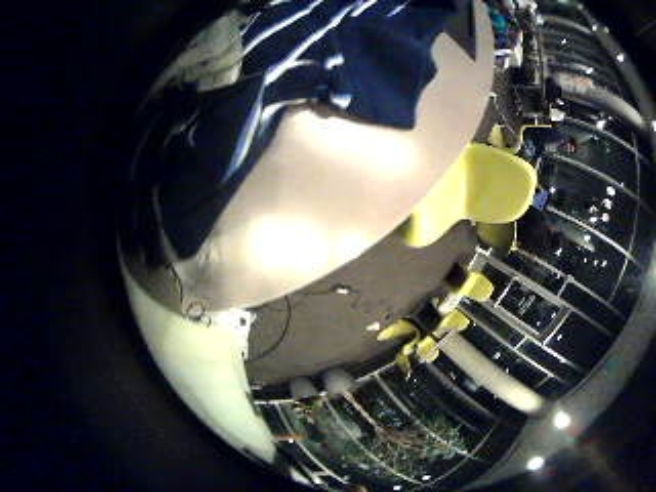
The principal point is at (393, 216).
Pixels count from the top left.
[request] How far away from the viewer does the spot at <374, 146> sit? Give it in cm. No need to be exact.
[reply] 14 centimeters.
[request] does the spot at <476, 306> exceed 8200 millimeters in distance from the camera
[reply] No.
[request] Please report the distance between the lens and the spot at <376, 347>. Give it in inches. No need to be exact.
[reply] 86 inches.
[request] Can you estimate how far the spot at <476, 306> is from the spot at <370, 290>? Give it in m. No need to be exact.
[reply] 3.87 meters.
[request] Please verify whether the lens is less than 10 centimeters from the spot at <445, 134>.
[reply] No.
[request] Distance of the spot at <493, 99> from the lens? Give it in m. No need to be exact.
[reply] 1.50 meters.
